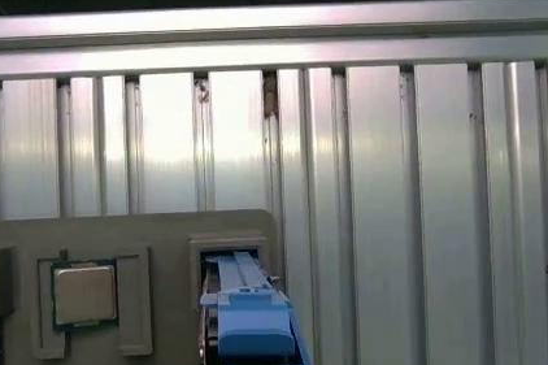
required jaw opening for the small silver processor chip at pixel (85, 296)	33 mm
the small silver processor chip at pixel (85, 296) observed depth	279 mm
